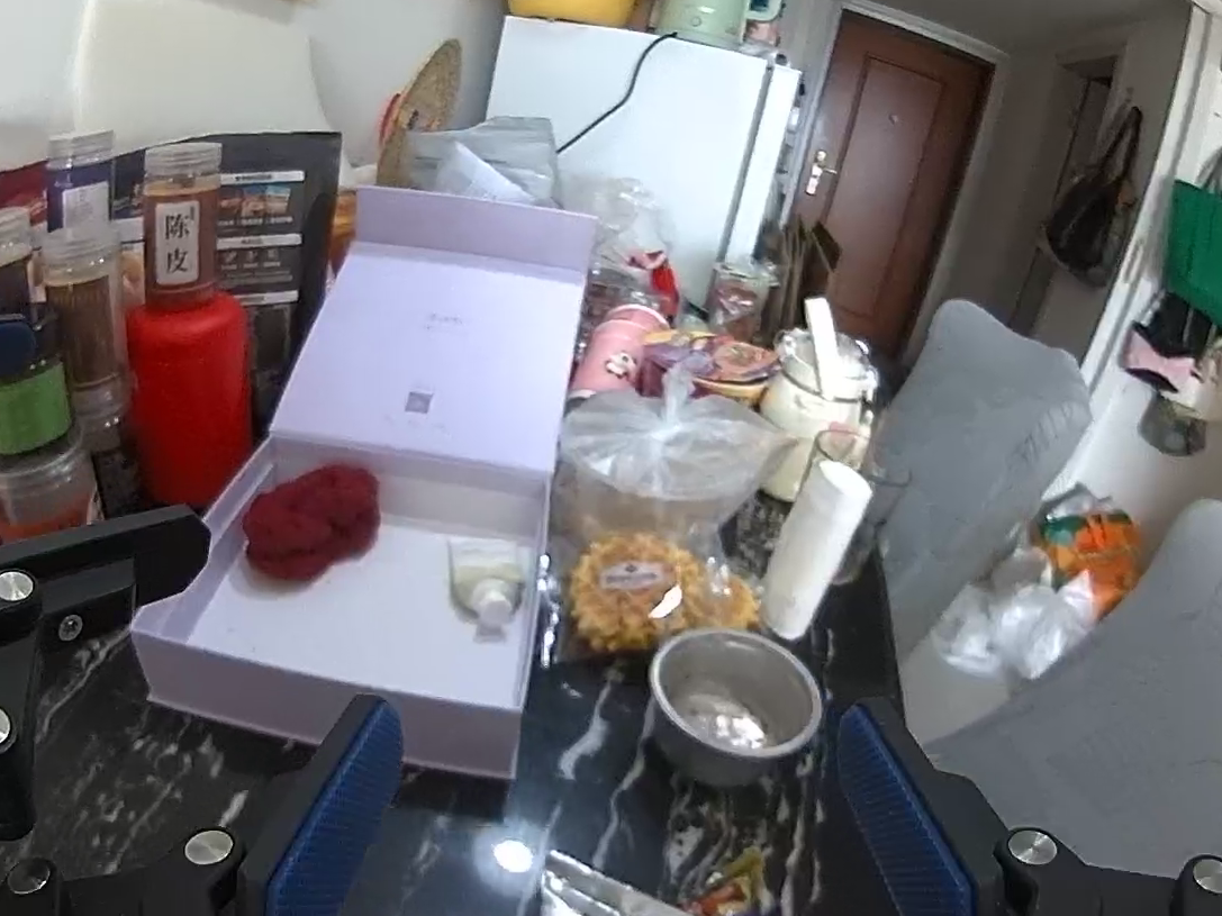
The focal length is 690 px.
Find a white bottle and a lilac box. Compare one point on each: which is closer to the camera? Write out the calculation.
White bottle: at (488, 571), depth ≈ 45.7 cm
Lilac box: at (432, 373), depth ≈ 52.3 cm
Comparison: 45.7 < 52.3
Closer: white bottle
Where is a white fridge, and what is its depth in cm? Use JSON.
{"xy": [700, 129], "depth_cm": 99.5}
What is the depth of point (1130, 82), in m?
1.505
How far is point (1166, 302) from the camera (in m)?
1.397
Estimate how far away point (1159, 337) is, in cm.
142.0
